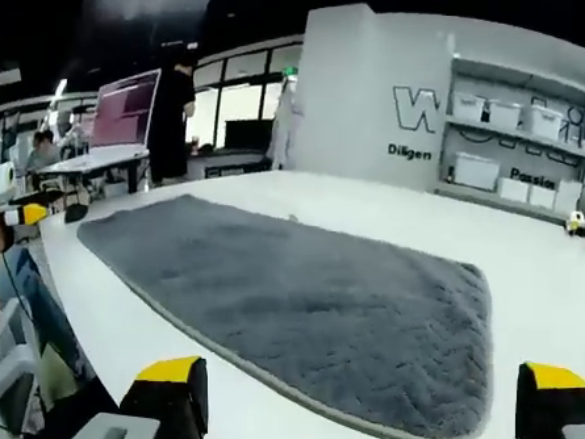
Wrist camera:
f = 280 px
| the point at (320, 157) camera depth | 308.4 cm |
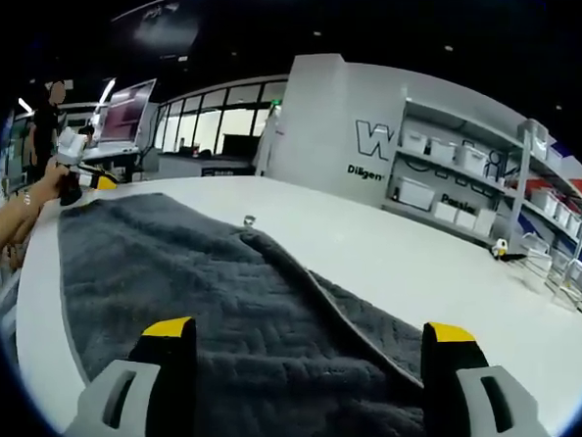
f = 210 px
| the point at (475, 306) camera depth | 22.4 cm |
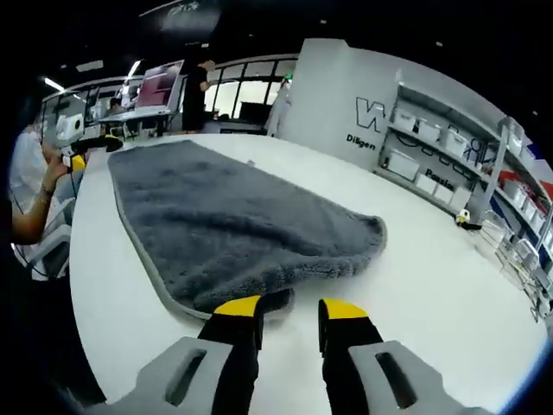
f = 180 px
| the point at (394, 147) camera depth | 215.6 cm |
